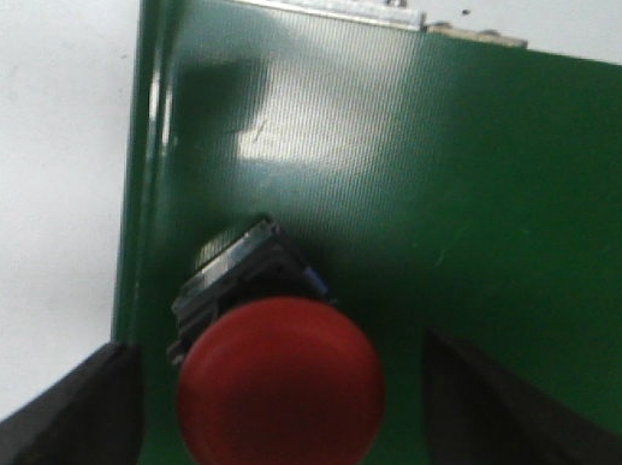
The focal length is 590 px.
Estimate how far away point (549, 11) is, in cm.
23.5
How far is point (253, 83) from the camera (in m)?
0.17
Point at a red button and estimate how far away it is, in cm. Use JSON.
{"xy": [282, 404], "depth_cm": 12.0}
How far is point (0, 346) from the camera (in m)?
0.24
